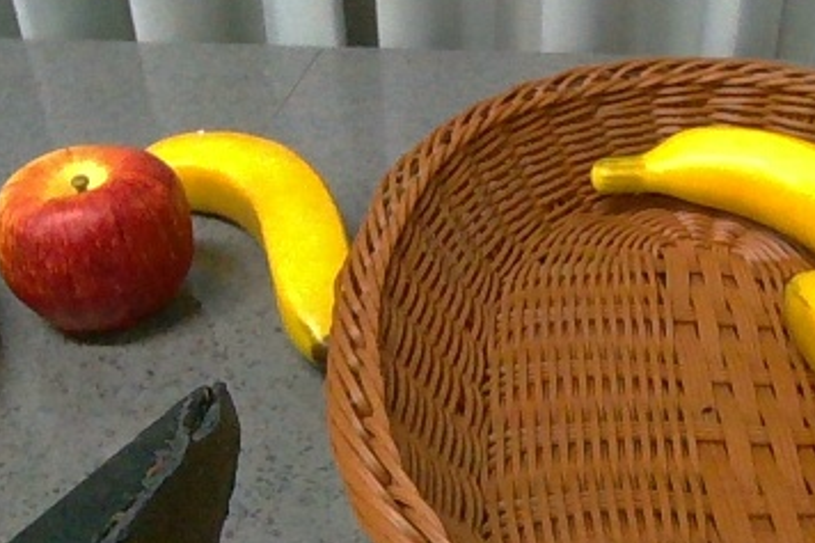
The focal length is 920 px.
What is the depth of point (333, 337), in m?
0.262
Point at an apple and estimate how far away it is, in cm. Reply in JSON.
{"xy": [88, 221], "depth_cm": 32.6}
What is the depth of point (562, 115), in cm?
40.1
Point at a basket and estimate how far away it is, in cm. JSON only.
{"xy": [603, 473], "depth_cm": 28.1}
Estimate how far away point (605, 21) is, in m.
0.646
